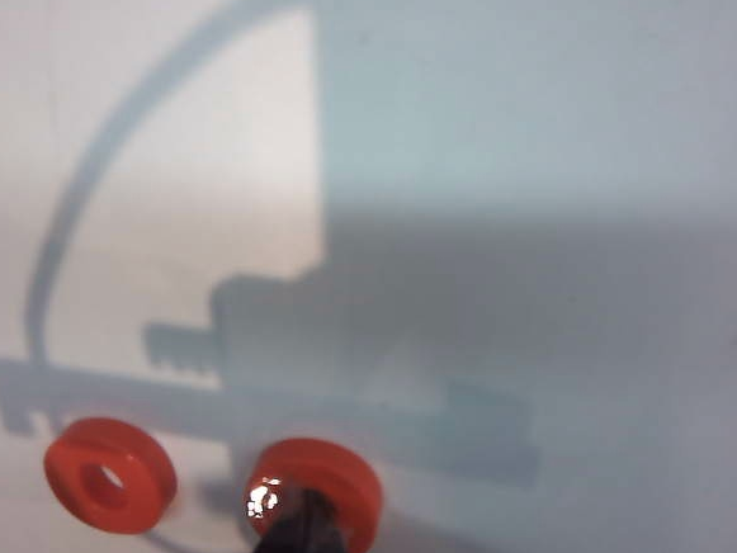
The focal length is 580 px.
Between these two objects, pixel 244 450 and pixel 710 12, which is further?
pixel 244 450

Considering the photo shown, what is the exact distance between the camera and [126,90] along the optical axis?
0.081 meters

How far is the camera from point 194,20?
7.5 centimetres

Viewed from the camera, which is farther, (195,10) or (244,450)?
(244,450)

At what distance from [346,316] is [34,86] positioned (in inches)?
2.22

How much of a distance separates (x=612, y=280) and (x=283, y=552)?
5.9 centimetres

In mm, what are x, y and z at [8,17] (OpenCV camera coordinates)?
(-50, -36, 79)

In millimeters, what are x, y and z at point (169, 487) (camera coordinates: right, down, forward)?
(-39, 41, 111)

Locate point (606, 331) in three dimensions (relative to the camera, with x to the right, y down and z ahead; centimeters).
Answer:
(3.4, 0.8, 8.4)

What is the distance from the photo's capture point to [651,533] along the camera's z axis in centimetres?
9.8

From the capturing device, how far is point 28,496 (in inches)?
4.86

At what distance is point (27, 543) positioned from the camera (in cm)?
13.1

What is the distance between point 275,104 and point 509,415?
59 millimetres

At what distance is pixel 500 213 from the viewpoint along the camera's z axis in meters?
0.079

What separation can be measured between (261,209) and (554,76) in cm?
4.3

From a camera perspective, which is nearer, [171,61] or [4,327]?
[171,61]

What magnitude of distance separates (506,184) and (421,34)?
2.2 centimetres

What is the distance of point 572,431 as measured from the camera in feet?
0.302

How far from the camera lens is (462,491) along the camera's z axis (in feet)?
0.332

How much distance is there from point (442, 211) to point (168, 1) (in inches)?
1.77

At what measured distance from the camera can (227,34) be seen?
7.5 centimetres
